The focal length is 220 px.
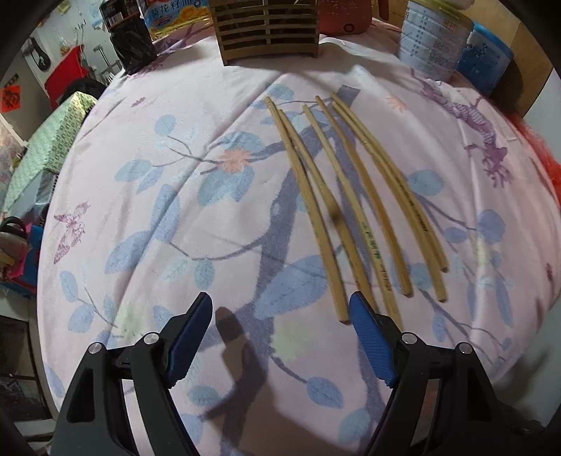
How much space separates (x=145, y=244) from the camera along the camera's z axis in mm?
139

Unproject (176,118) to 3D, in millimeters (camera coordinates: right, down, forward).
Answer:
(-115, -131, 188)

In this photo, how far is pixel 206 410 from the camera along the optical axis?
0.318 ft

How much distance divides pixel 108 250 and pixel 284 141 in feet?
0.576

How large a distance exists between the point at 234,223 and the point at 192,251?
0.035m

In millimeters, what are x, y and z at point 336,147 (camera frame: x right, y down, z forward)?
(46, -77, 167)

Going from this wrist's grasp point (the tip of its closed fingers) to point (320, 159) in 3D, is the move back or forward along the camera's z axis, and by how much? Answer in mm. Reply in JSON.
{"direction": "forward", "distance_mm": 31}

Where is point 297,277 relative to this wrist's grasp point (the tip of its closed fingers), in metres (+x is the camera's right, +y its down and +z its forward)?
(0.010, -0.011, 0.000)

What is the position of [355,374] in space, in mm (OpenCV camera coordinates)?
(45, 82, 107)

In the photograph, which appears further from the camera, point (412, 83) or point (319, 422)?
point (412, 83)

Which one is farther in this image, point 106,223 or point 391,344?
point 106,223

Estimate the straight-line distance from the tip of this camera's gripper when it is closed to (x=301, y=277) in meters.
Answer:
0.016

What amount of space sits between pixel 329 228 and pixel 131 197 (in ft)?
0.549

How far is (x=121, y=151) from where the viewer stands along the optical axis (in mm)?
176

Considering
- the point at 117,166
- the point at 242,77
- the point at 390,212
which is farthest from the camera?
the point at 242,77

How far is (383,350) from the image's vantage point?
7.1 centimetres

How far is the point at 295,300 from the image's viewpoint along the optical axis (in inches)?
4.95

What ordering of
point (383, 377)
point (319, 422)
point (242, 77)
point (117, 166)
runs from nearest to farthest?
point (383, 377)
point (319, 422)
point (117, 166)
point (242, 77)

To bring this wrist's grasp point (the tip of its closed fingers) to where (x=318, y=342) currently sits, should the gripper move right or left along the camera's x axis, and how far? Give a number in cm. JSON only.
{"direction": "right", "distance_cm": 2.2}

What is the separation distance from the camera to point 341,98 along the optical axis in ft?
0.637

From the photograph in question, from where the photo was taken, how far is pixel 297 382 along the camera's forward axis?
10.6cm

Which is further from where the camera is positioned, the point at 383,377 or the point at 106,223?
the point at 106,223

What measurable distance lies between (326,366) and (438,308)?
0.089 meters

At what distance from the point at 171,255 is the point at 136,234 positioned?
4.2cm

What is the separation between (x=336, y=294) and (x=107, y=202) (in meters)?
0.213

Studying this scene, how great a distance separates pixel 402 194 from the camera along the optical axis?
14.9cm

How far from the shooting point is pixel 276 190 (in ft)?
0.499
